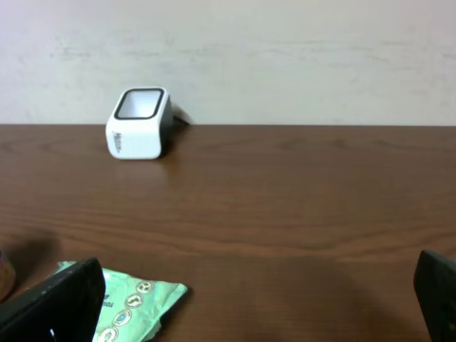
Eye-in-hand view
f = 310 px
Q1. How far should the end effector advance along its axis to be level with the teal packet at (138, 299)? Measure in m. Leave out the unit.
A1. 0.112

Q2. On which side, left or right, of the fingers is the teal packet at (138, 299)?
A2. left

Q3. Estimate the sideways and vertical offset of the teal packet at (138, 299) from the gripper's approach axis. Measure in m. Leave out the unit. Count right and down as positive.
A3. [-0.096, 0.130]

